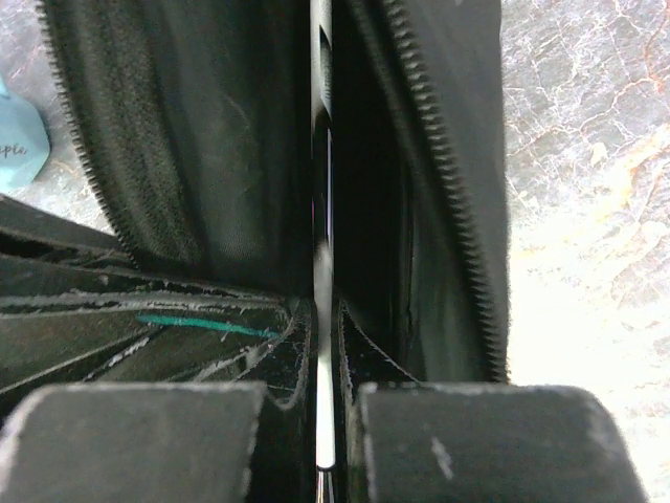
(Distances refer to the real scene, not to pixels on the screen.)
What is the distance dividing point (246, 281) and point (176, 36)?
0.06 m

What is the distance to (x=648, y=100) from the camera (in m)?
0.20

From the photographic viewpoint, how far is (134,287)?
93 mm

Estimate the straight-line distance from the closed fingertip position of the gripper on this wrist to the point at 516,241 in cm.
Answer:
12.8

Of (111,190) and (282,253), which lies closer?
(111,190)

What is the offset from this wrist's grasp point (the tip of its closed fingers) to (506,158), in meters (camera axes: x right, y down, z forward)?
(0.094, -0.071, 0.069)

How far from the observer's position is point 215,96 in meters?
0.10

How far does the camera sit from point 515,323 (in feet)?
0.75

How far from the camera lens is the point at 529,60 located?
0.21 m

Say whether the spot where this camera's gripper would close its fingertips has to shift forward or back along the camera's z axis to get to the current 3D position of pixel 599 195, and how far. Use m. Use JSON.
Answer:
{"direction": "forward", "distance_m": 0.061}

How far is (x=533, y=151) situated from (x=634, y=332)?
0.362ft

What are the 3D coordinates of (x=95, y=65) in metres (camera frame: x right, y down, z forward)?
(-0.046, -0.037, 0.079)

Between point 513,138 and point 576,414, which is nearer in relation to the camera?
point 576,414

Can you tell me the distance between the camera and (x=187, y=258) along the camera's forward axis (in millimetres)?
104

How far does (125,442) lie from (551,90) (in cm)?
23.9

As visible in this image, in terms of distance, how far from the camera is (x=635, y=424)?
22.1cm

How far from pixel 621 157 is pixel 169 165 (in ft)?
0.71

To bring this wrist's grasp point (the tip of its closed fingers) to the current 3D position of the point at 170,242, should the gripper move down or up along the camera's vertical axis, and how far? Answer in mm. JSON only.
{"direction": "up", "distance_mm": 23}

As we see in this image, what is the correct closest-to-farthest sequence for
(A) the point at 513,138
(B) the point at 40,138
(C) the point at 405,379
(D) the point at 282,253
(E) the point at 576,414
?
(E) the point at 576,414, (C) the point at 405,379, (D) the point at 282,253, (A) the point at 513,138, (B) the point at 40,138

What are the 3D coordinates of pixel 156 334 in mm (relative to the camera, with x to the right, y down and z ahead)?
(-44, 21, 102)

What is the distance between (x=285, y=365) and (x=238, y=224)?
0.139 feet

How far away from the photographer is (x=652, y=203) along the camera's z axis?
205mm

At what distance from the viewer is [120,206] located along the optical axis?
9.1cm

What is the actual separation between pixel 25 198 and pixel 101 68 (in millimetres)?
280

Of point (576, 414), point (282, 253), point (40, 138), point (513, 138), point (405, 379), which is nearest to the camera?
point (576, 414)

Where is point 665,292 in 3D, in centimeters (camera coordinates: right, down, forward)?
(17.2, 2.1, 20.9)

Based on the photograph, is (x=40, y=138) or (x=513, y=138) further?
(x=40, y=138)
